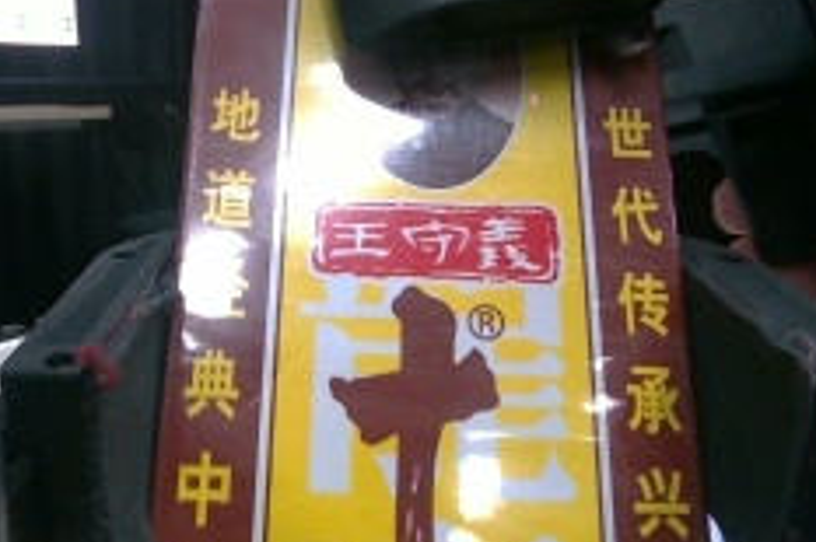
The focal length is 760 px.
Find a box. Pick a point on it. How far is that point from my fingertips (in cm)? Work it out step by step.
Where the fingertips would meet: at (415, 306), depth ≈ 11.2 cm
Box: at (432, 515), depth ≈ 7.5 cm
Ahead = object depth - fingertip depth = 7.5 - 11.2 = -3.7 cm
Right of the fingertips ≈ -0.2 cm
Down from the fingertips ≈ 1.9 cm
Distance = sqrt(ahead^2 + right^2 + down^2) = sqrt((-3.7)^2 + (-0.2)^2 + 1.9^2) = 4.2 cm
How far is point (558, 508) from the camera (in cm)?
7.5
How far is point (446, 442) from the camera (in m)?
0.08
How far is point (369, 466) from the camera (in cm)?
7.7
